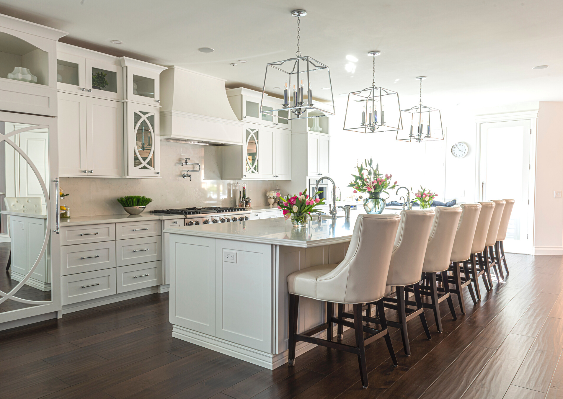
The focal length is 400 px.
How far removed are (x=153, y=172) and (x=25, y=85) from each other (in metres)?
1.63

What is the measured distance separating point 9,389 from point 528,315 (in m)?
4.15

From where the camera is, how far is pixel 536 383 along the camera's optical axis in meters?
2.47

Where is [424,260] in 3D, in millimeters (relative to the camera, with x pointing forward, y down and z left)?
(3348, 502, -1183)

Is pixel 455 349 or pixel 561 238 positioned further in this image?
pixel 561 238

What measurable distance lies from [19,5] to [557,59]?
5500mm

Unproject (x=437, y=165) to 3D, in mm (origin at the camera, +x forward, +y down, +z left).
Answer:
(8578, -717, -3306)

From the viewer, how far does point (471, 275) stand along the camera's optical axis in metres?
5.71

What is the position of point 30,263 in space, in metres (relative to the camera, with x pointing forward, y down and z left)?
(3.47, 0.55, 2.16)

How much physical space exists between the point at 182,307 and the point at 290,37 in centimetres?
271

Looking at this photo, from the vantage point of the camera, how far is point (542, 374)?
2592mm

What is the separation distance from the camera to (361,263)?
2391 mm

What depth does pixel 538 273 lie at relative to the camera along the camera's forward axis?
5.57 metres

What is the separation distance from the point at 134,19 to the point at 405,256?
3.01 m

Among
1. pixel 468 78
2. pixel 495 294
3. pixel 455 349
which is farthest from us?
pixel 468 78

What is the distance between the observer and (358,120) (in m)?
4.46

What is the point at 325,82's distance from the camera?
19.0 feet

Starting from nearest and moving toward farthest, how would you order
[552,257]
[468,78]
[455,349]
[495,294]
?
[455,349] < [495,294] < [468,78] < [552,257]

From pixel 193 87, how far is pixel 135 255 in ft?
7.44

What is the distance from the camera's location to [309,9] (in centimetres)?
332

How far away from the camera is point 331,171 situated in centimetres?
732

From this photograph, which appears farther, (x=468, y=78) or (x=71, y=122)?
(x=468, y=78)

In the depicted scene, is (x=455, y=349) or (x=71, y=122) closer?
(x=455, y=349)
